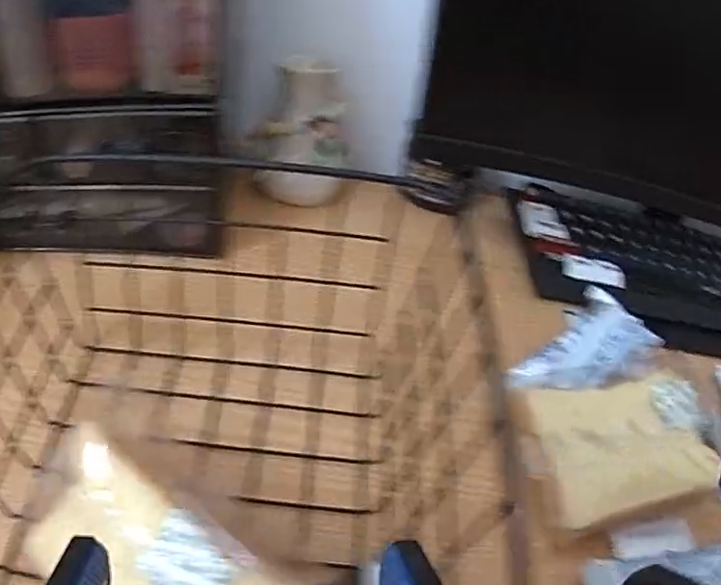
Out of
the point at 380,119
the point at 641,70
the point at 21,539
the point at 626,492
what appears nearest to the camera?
the point at 21,539

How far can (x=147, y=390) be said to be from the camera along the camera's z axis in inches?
11.90

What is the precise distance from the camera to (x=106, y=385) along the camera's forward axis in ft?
0.986

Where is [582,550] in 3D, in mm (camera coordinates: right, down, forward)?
(120, 125, 270)

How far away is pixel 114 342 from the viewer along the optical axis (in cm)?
32.7

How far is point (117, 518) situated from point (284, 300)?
0.680ft

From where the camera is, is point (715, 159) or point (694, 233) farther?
point (694, 233)

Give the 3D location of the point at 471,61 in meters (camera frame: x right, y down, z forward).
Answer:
(0.065, -0.128, 0.307)

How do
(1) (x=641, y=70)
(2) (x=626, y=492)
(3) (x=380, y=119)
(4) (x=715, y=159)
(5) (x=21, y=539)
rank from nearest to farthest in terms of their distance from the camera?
1. (5) (x=21, y=539)
2. (2) (x=626, y=492)
3. (1) (x=641, y=70)
4. (4) (x=715, y=159)
5. (3) (x=380, y=119)

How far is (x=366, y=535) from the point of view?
0.854ft

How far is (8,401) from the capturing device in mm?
281

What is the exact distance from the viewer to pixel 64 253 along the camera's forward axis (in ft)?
1.257

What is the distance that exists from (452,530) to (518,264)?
0.782 ft

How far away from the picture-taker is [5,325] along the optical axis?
32.5 cm

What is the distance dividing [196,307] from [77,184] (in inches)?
4.56

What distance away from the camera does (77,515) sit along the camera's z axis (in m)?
0.190

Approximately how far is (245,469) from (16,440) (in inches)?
4.85

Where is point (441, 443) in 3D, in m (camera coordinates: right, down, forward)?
(0.045, 0.079, 0.309)

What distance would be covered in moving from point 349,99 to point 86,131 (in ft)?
0.732

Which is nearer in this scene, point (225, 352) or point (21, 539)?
point (21, 539)

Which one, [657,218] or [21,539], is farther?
[657,218]

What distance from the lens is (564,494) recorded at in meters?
0.268

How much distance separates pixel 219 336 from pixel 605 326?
244mm
